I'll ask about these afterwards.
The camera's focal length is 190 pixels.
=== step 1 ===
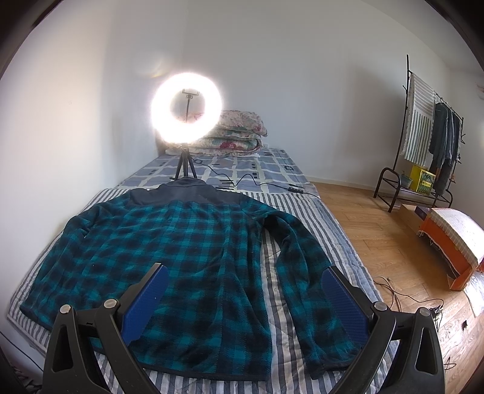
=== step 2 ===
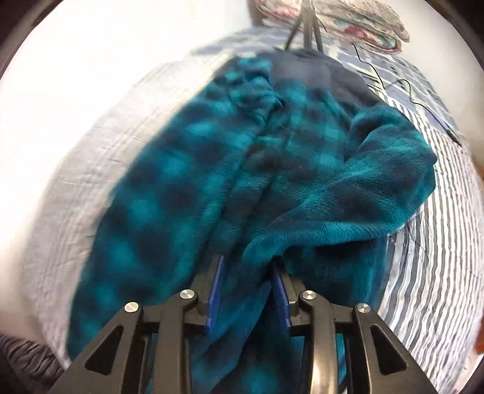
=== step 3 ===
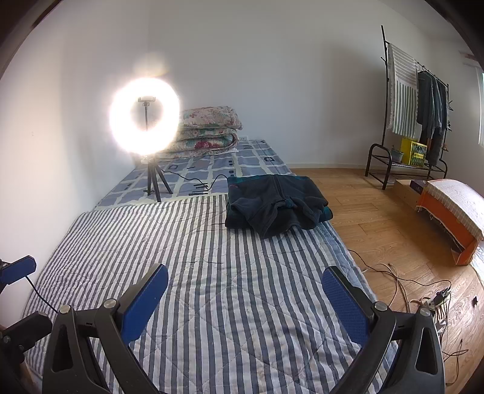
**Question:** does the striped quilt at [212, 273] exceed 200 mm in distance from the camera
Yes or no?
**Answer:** Yes.

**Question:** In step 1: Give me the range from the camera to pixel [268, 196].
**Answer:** About 718 mm.

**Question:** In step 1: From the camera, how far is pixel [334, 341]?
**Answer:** About 240 mm.

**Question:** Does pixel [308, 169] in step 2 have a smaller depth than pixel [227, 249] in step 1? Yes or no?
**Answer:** Yes.

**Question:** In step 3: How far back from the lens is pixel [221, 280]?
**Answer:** About 388 mm.

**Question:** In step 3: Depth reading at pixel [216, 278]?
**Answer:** About 395 mm.

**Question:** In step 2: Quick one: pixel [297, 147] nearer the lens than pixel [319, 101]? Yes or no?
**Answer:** Yes.

